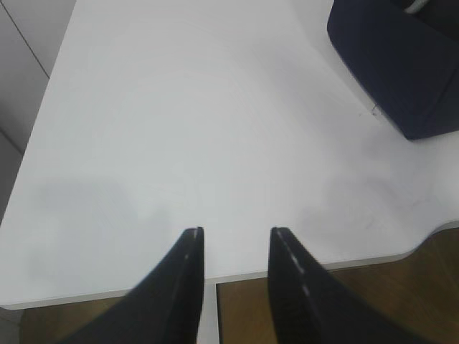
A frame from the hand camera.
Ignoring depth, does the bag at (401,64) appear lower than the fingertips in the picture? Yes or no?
no
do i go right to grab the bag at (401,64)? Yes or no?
yes
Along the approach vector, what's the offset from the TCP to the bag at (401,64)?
27.9 centimetres
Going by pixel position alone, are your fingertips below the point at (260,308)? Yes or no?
no
